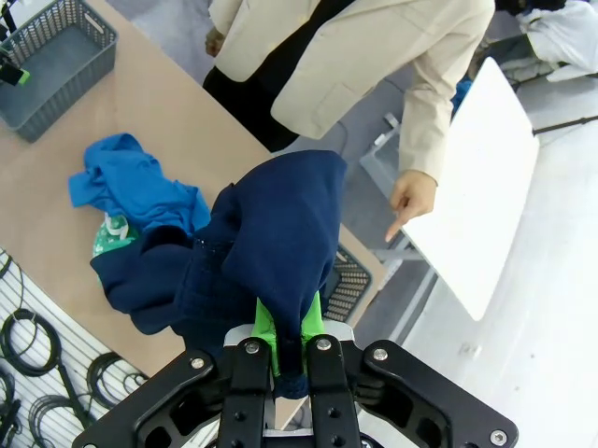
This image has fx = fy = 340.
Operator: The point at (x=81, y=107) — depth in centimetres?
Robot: About 63.1 centimetres.
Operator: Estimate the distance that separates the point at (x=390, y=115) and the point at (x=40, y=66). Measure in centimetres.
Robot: About 205.1 centimetres.
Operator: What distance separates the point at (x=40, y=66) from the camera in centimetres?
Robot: About 57.3 centimetres.
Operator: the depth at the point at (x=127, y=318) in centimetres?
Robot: About 65.8 centimetres.
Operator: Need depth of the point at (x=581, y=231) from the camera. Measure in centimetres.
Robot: About 147.1 centimetres.
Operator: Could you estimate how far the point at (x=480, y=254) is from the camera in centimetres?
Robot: About 119.0 centimetres.
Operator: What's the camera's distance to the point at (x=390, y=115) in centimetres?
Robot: About 216.5 centimetres.
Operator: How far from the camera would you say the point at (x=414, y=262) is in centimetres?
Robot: About 220.7 centimetres.
